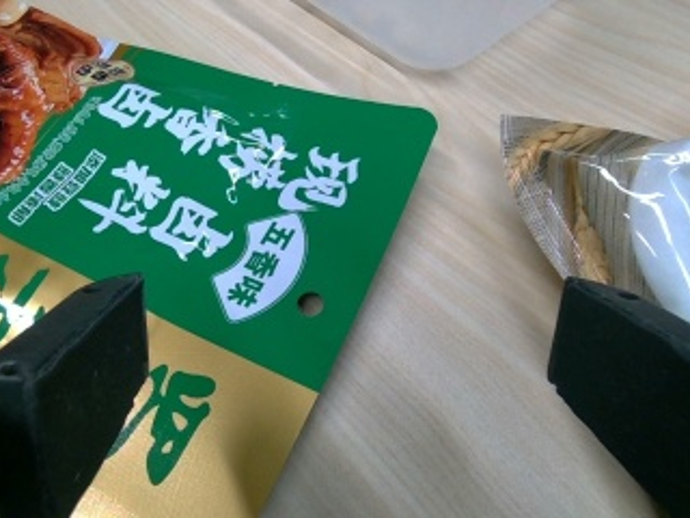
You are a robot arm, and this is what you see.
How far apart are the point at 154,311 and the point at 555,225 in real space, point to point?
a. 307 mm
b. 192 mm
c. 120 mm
c
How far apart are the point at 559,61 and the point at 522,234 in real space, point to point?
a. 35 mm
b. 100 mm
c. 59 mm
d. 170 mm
b
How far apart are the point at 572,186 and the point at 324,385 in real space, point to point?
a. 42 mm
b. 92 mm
b
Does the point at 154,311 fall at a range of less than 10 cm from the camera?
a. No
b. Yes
a
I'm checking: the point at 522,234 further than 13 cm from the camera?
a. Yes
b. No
a
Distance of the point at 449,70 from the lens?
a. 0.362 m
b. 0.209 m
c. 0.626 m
b
